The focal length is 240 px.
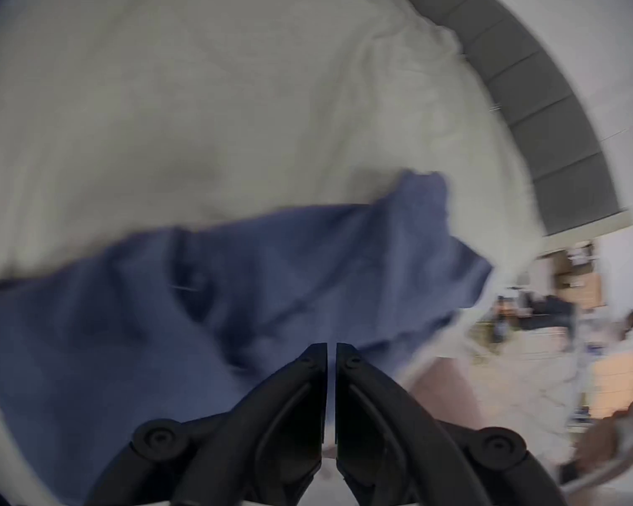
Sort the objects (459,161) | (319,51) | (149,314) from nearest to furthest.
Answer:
(149,314) → (319,51) → (459,161)

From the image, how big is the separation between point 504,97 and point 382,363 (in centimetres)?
72.7

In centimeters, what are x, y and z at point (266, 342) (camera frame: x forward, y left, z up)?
(15.2, 3.5, -6.1)

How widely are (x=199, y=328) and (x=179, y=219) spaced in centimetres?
6.9

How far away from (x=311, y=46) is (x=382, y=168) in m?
0.18

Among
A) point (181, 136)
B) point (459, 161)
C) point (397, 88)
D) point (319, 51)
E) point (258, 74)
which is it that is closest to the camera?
point (181, 136)

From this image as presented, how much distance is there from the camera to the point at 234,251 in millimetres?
150

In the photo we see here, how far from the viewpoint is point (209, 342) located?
0.13 m

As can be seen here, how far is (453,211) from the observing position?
306 mm

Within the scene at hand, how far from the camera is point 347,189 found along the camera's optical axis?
8.21 inches

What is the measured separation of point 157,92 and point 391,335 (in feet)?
0.95

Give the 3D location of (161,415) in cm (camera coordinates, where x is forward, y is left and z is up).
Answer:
(10.6, 10.0, -10.3)

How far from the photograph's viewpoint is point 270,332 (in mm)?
154

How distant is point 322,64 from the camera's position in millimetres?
217

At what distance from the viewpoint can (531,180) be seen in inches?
16.84

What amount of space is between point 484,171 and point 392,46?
313mm

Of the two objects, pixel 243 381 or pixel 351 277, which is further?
pixel 351 277

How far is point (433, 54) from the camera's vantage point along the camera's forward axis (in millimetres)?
393

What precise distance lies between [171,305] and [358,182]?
0.609 ft

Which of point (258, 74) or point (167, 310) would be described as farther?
point (258, 74)

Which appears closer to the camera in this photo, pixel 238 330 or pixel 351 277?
pixel 238 330

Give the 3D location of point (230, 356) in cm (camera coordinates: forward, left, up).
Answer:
(14.0, 5.7, -6.8)

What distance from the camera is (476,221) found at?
0.34 metres
